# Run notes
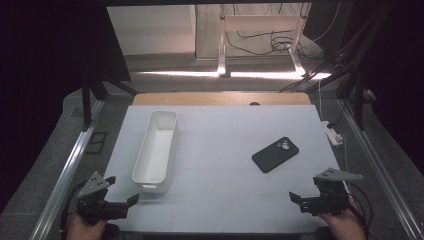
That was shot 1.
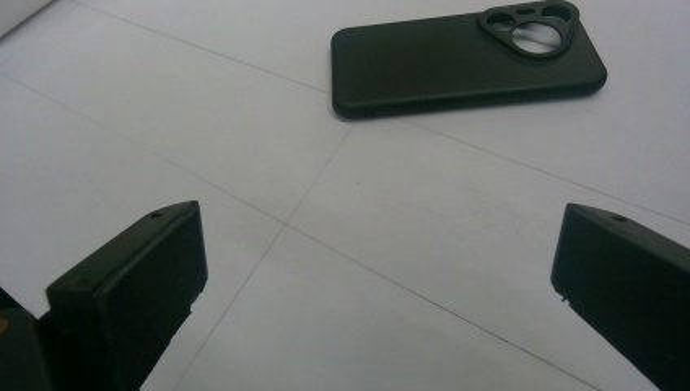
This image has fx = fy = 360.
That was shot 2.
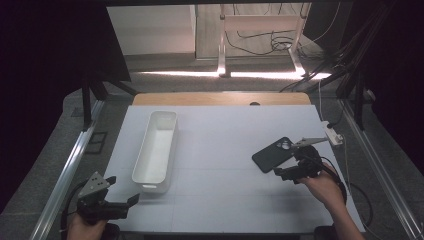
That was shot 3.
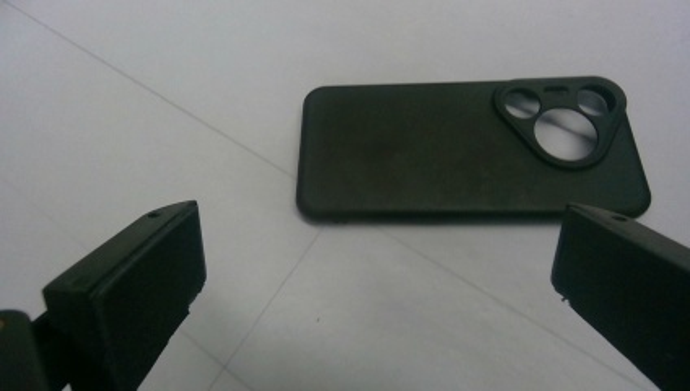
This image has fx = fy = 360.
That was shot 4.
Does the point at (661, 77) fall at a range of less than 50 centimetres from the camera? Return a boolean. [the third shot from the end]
True
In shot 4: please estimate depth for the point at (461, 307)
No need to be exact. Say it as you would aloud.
Sixteen centimetres.
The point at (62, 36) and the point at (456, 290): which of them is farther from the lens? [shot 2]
The point at (62, 36).
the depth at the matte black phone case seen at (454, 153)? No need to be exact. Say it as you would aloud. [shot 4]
Seventeen centimetres.
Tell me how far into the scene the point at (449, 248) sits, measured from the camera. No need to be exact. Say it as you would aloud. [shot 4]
Seventeen centimetres.
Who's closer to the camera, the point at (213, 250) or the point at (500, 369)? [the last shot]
The point at (500, 369).
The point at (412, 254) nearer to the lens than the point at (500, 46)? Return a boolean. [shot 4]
True
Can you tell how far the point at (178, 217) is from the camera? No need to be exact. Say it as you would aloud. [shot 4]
Eight centimetres.
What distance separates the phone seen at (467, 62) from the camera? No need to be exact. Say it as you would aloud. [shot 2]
Twenty-two centimetres.
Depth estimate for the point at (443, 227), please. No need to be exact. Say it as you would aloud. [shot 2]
Nineteen centimetres.
